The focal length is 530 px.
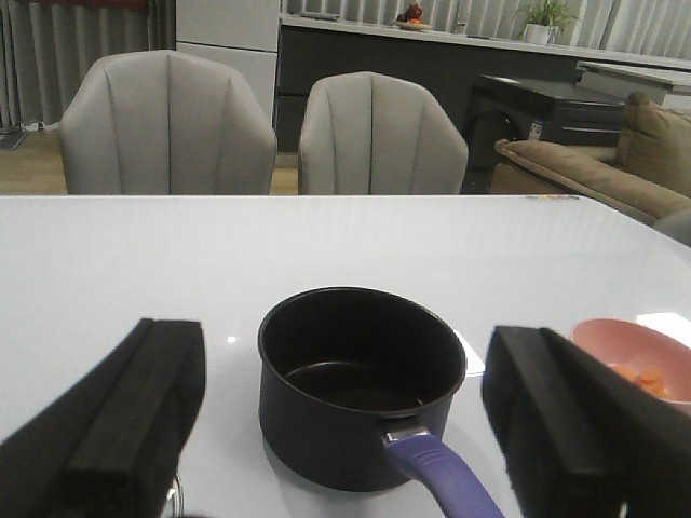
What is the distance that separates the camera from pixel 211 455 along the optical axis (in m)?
0.42

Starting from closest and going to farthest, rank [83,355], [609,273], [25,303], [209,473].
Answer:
[209,473] → [83,355] → [25,303] → [609,273]

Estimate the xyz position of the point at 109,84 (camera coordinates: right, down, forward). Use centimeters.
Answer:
(-54.8, -34.8, 123.5)

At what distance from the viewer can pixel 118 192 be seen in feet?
4.18

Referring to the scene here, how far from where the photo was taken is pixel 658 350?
1.819 ft

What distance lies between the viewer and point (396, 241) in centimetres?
84.0

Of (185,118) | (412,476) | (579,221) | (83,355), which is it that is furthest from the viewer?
(185,118)

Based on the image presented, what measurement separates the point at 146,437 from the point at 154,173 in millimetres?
1341

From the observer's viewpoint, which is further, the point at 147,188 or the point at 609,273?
the point at 147,188

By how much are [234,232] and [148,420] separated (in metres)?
0.74

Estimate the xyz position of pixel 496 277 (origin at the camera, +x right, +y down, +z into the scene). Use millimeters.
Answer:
(217, 62, 768)

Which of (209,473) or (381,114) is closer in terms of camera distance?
(209,473)

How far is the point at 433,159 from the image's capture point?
4.756 ft

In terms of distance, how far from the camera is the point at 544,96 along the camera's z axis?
2049 mm

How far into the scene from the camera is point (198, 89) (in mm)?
1317

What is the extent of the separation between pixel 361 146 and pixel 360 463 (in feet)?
3.75

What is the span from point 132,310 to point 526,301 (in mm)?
494

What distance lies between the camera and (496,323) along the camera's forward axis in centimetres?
65.4

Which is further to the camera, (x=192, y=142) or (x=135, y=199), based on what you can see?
(x=192, y=142)

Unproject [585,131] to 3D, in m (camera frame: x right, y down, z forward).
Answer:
(0.924, -0.401, 2.060)

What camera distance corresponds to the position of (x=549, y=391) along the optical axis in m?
0.09

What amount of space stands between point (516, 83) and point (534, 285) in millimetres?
1685

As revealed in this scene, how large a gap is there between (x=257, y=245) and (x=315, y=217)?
151mm
